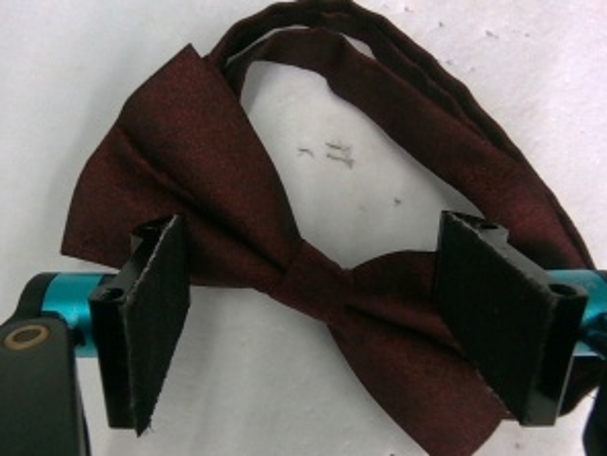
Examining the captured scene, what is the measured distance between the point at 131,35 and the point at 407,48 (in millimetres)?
76

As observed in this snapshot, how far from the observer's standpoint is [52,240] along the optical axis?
0.112m

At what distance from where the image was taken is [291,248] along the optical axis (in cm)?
9.2

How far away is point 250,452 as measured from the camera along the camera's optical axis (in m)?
0.115

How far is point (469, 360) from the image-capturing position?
95 mm

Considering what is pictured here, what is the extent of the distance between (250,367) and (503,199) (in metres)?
0.073

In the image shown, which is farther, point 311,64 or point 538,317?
point 311,64

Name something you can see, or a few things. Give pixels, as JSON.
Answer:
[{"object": "dark red bow tie", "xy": [323, 281]}]

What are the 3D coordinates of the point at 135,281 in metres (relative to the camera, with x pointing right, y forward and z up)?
(-0.027, 0.068, -0.008)

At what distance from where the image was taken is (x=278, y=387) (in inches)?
4.62

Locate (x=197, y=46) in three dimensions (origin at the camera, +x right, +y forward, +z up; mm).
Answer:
(-30, 123, 51)

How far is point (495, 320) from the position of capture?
7.8cm

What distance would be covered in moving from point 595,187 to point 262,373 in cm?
11.0

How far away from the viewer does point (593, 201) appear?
0.447 feet

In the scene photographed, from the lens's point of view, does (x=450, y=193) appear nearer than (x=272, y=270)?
No

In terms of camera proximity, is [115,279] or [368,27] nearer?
[115,279]

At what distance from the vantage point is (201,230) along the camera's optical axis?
9.3cm

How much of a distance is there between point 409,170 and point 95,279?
8.9 cm
